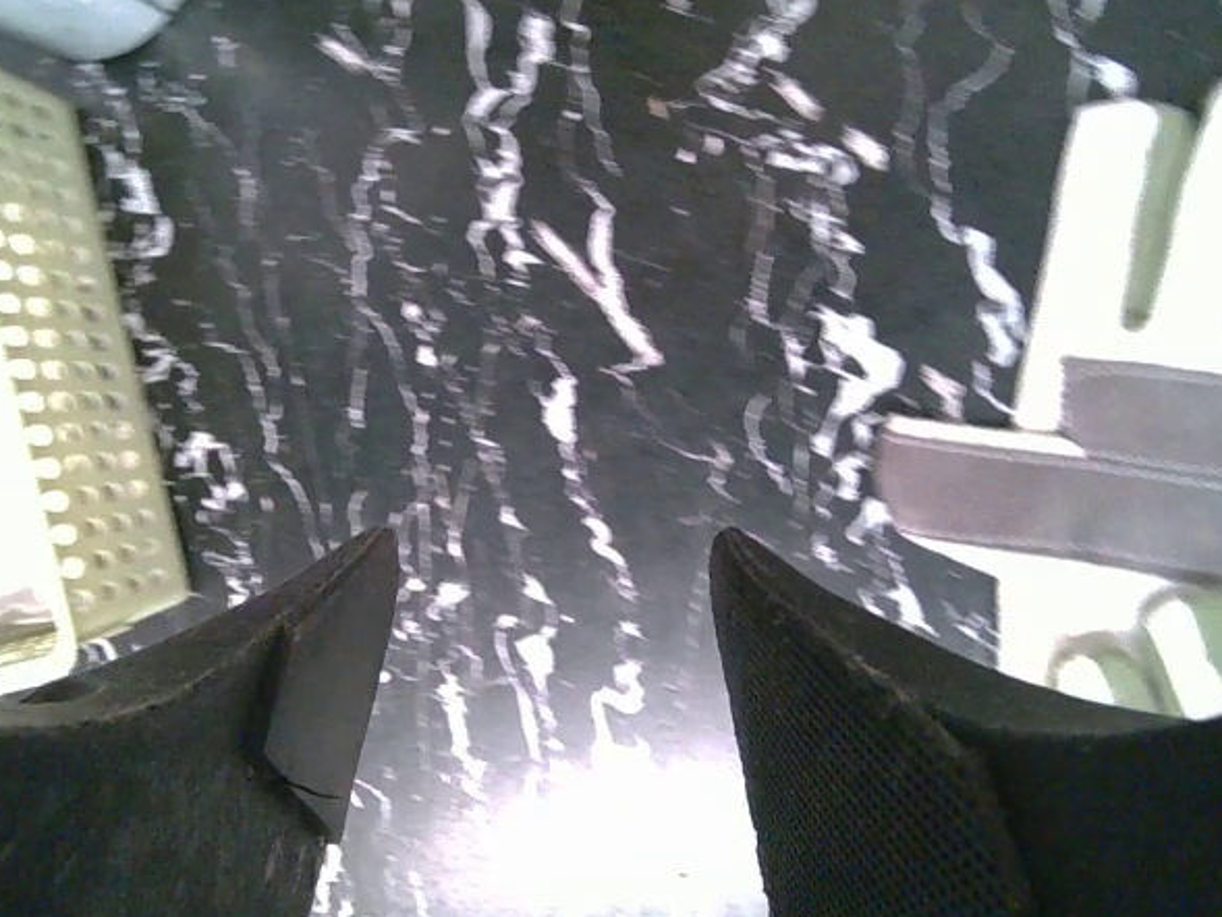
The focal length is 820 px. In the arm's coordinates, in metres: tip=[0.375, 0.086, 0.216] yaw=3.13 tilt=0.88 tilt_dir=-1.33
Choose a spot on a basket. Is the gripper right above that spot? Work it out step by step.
Basket: at (19, 326)
Where the gripper would land: (704, 474)
Gap right in the picture ≈ -0.284 m
Gap up in the picture ≈ 0.063 m
Picture right, in the arm's axes = (cos(yaw), sin(yaw)) = (cos(3.13), sin(3.13)) = (-1.000, 0.012)
Picture up, in the arm's axes = (-sin(yaw), cos(yaw)) = (-0.012, -1.000)
Move = gap right × picture right + gap up × picture up = -0.284 × (-1.000, 0.012) + 0.063 × (-0.012, -1.000) = (0.283, -0.066) m
Target = tip + move = (0.375, 0.086) + (0.283, -0.066) = (0.658, 0.020) m
Length of the move = √(0.283² + (-0.066)²) = 0.291 m
Lined up (within 0.02 m)? 0.291 ≥ 0.02, so no
